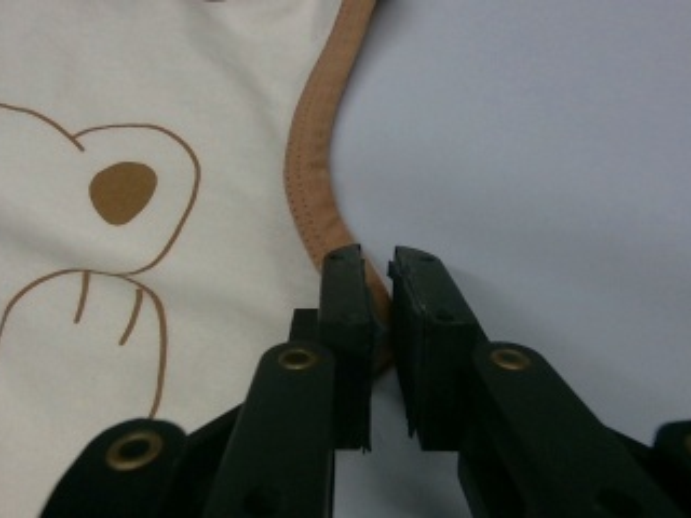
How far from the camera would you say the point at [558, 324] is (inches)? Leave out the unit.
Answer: 4.3
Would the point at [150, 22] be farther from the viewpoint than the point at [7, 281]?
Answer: Yes.
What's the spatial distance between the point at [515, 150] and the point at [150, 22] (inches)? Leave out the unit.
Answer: 5.6
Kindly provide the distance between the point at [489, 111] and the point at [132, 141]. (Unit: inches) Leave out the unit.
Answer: 4.4
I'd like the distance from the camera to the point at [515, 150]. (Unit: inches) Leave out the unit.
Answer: 5.2
